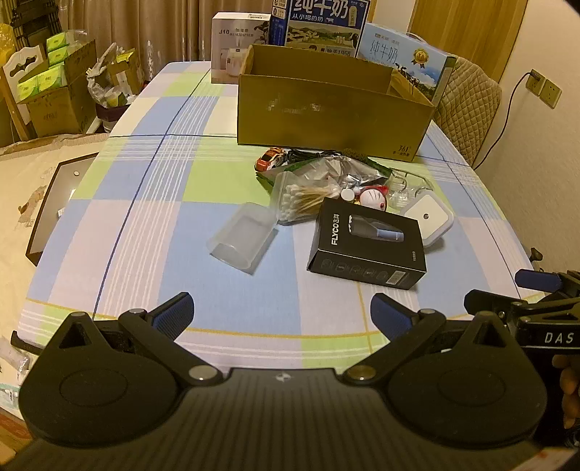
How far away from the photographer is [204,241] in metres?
0.310

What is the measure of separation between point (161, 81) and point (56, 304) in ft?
2.036

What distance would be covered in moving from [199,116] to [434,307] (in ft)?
1.715

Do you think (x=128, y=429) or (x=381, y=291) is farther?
(x=381, y=291)

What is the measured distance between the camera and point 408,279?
279 millimetres

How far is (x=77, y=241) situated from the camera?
281mm

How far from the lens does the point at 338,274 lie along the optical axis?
0.295m

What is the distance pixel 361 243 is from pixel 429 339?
212mm

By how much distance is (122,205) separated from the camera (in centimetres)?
32.9

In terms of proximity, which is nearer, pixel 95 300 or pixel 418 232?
pixel 95 300

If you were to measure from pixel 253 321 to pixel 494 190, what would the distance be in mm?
1136

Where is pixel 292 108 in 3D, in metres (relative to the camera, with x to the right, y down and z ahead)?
(0.015, -0.188, 0.392)

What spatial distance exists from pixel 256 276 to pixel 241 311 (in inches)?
1.72

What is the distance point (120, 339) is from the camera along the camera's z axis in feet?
0.247

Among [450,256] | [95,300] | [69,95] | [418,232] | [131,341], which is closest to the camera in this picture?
[131,341]

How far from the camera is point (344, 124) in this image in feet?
1.362

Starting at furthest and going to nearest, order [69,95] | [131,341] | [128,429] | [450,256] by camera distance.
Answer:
[69,95]
[450,256]
[131,341]
[128,429]

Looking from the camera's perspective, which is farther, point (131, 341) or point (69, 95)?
point (69, 95)

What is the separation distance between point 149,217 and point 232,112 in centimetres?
30.9

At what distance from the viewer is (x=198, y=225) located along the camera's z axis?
32.5 cm

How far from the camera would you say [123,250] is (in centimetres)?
28.6

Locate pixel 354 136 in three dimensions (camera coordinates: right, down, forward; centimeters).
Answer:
(12.3, -16.0, 43.5)

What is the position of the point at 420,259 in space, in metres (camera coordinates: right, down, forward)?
(0.154, 0.034, 0.274)
